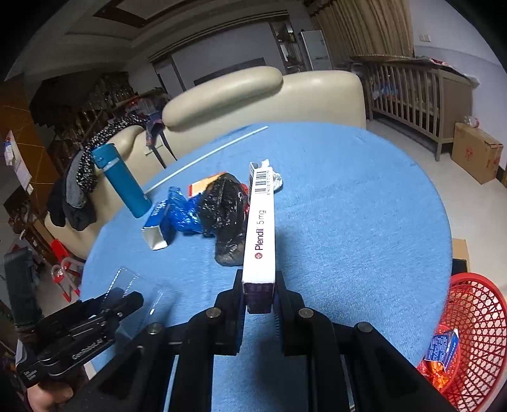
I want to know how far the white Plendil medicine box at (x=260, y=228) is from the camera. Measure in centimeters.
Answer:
Maybe 11.9 cm.
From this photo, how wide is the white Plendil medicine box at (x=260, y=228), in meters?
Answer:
0.017 m
